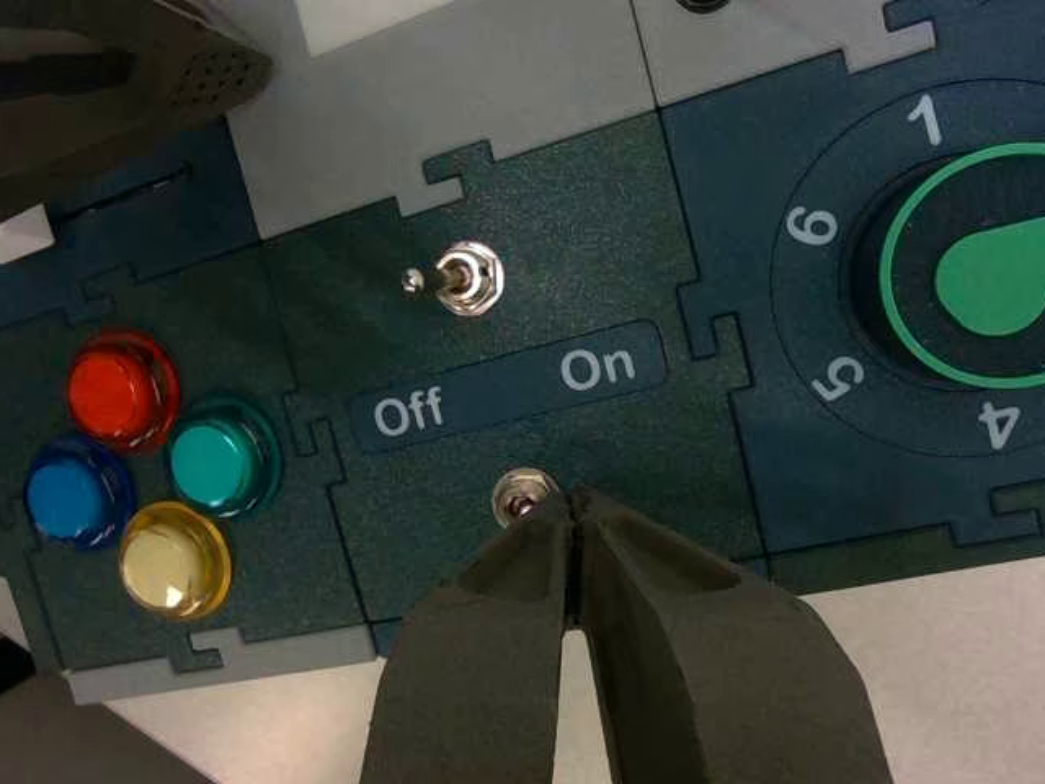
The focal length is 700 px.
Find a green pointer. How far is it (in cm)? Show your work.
Pixel: (1008, 270)
Opposite edges: (1005, 226), (1028, 325)
Span in the image = √((1028 - 1005)² + (325 - 226)²) = 102 px
True span ≈ 1.7 cm
Depth = focal length · true span / span in the image = 700 · 1.7 / 102 = 11.7 cm
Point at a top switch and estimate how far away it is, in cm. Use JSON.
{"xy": [469, 278], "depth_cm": 15.8}
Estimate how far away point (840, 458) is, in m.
0.148
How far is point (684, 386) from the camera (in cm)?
15.3
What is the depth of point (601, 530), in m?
0.112
